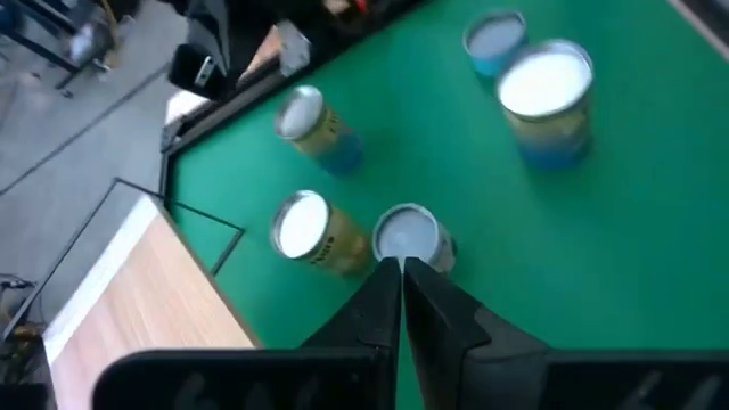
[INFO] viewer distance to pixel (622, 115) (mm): 336
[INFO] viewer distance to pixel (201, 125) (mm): 665
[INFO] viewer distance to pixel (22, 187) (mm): 3439
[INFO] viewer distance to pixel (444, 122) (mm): 428
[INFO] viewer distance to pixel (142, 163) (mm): 2539
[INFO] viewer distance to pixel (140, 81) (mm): 3036
